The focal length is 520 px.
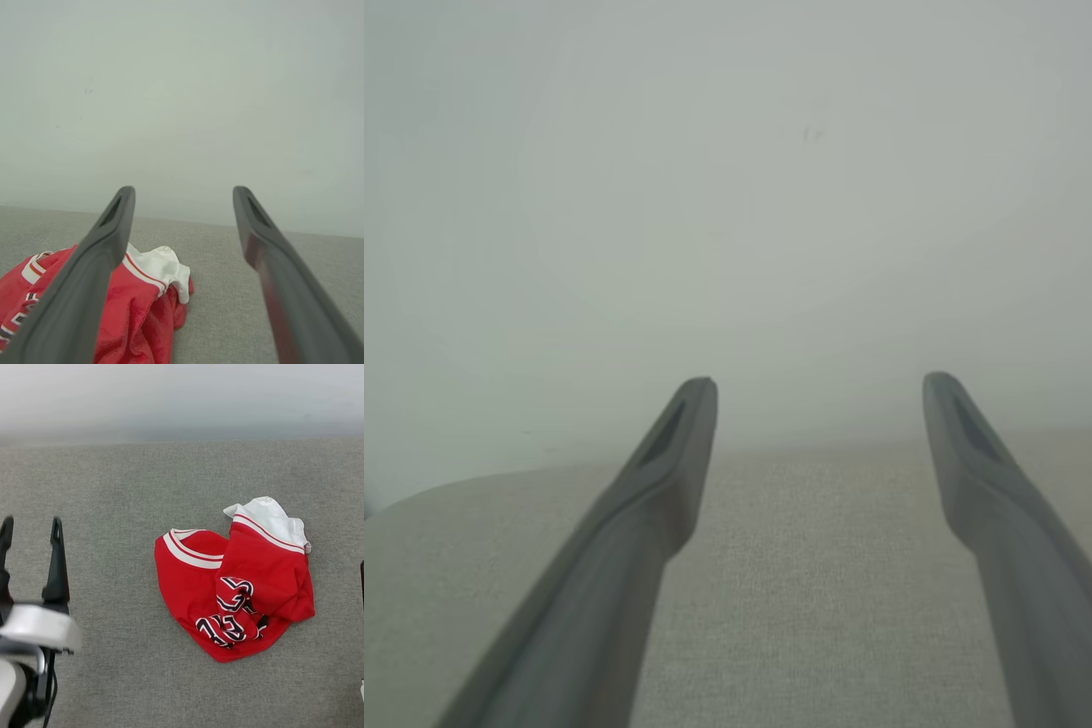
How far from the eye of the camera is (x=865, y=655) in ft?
0.862

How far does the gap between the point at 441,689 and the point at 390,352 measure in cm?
48.6

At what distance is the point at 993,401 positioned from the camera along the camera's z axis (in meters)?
0.585

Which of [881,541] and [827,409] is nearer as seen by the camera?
[881,541]

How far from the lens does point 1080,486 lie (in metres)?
0.341

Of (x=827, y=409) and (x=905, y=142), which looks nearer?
(x=905, y=142)

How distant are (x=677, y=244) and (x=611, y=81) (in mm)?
164

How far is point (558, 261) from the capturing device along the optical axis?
1.985ft

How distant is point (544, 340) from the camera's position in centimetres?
64.9

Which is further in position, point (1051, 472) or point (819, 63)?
point (819, 63)

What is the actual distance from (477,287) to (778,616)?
505mm

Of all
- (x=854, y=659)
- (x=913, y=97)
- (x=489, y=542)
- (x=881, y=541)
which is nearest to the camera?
(x=854, y=659)

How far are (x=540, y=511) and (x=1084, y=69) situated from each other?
2.064 ft

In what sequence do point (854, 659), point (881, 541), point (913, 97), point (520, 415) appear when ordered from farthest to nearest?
point (520, 415)
point (913, 97)
point (881, 541)
point (854, 659)

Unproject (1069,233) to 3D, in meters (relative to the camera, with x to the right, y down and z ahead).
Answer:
(0.364, -0.142, 0.492)

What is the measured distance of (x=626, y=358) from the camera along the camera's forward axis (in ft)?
2.107

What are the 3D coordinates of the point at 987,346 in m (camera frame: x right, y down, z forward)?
(0.300, -0.021, 0.560)

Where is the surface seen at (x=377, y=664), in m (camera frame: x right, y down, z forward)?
(-0.197, 0.171, 0.333)

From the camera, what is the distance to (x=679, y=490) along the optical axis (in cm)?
8.8

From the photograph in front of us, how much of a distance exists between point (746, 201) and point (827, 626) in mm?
409

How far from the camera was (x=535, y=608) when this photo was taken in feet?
0.228

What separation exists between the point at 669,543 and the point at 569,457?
66.0cm

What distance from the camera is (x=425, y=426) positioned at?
2.393ft
